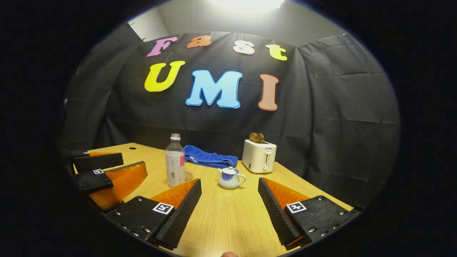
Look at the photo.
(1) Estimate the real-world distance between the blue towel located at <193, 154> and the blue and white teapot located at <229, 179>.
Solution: 35.2 cm
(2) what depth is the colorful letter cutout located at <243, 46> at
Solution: 73.9 cm
